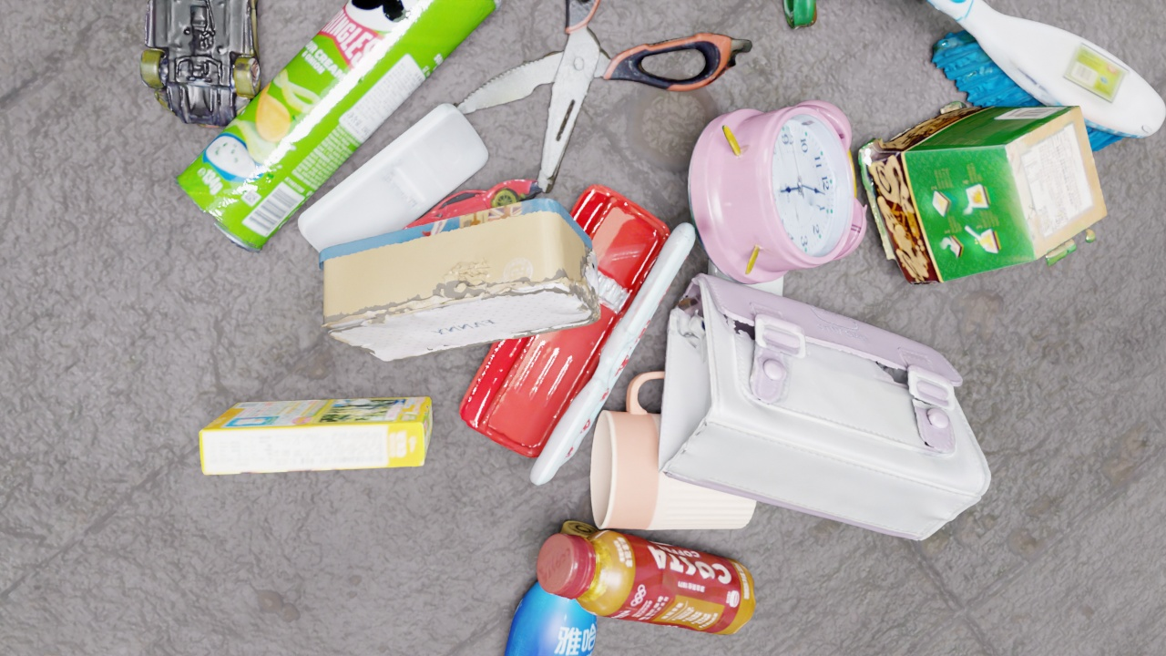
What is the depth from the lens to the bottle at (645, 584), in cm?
59.5
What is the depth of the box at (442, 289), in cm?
54.0
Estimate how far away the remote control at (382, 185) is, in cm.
57.5
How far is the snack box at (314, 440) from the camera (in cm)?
57.1
